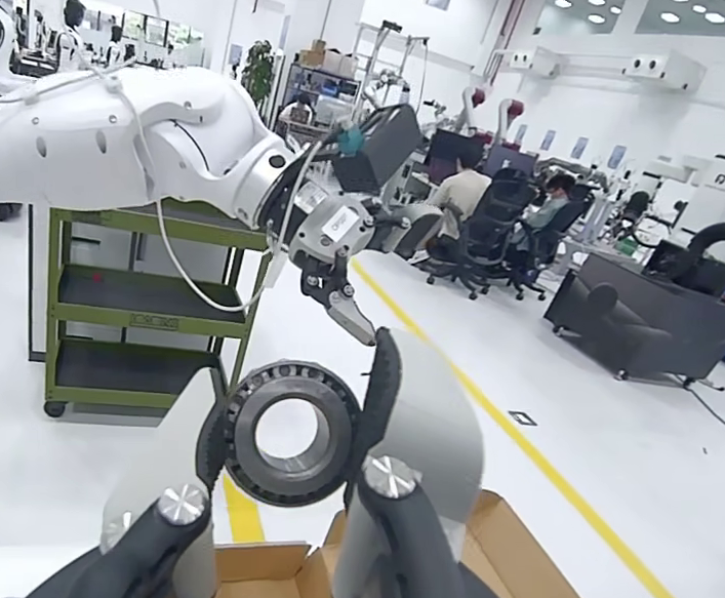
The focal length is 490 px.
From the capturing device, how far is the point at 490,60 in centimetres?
691.2

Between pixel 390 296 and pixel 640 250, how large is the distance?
1.87 metres

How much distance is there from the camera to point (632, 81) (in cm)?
606.8

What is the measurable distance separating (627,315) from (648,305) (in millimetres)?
147

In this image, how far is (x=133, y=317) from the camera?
1.43m

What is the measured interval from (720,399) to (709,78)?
3544 millimetres

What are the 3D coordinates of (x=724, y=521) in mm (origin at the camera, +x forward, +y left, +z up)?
(2297, -1629, -992)

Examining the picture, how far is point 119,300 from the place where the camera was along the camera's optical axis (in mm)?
1466

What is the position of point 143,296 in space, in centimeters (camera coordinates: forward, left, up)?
(153.0, 72.9, 1.6)

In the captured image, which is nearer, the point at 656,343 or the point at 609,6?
the point at 656,343

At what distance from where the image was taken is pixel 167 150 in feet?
1.30

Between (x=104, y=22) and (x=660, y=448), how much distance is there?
618.3 cm

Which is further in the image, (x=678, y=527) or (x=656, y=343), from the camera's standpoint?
(x=656, y=343)

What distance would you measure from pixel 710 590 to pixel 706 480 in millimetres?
861

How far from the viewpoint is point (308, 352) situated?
2.39m

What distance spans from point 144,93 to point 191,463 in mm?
379

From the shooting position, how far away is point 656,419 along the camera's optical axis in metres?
3.07

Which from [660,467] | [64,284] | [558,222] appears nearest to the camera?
[64,284]

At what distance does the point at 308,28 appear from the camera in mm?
4908

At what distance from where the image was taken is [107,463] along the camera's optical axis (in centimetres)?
137.9

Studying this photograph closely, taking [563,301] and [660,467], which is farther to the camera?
[563,301]

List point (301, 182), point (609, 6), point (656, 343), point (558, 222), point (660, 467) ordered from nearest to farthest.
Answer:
point (301, 182) < point (660, 467) < point (656, 343) < point (558, 222) < point (609, 6)

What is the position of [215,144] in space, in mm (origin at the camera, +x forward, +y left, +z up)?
(412, 125, 130)
